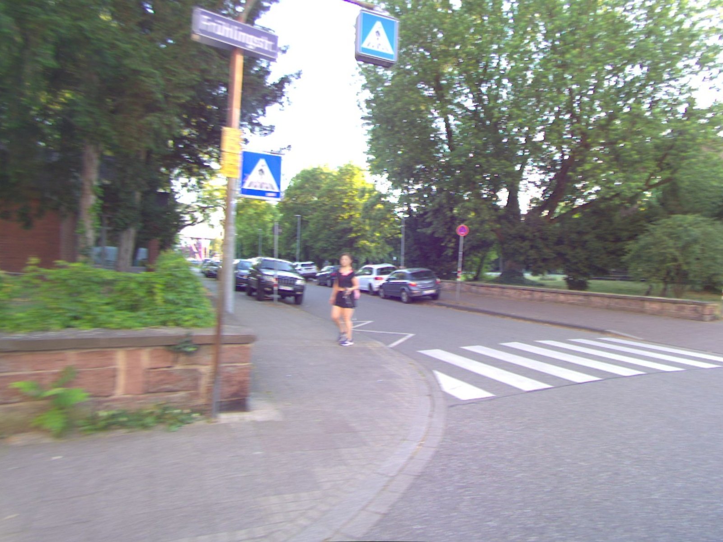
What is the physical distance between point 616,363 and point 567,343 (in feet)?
6.57

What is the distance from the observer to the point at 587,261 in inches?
728

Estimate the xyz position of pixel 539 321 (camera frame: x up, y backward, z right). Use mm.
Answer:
(-1468, -13148, 5353)

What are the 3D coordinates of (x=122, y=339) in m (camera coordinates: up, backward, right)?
(-0.56, -3.83, -2.01)

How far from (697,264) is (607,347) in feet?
23.9

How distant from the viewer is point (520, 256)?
1933cm

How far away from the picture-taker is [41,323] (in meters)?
3.94

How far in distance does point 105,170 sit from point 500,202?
19.7 m

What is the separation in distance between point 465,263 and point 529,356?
27921 millimetres

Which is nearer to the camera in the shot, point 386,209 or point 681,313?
point 681,313

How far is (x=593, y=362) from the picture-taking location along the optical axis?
7326 mm

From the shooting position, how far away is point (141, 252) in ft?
65.0

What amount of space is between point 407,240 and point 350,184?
1631 cm

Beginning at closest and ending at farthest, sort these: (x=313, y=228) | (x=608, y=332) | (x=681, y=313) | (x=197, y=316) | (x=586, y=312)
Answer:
1. (x=197, y=316)
2. (x=608, y=332)
3. (x=681, y=313)
4. (x=586, y=312)
5. (x=313, y=228)

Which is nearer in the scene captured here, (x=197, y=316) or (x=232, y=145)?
(x=232, y=145)

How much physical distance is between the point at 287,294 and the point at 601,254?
44.3 feet

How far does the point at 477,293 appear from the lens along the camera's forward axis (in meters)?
21.0

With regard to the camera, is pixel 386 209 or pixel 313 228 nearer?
pixel 386 209

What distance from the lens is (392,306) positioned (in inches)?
639

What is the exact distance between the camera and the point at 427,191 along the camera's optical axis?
24.8 metres

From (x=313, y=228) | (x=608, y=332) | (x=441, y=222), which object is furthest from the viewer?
(x=313, y=228)

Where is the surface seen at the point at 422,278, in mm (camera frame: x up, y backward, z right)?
(-296, -19659, 2721)

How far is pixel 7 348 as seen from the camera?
3.45 m
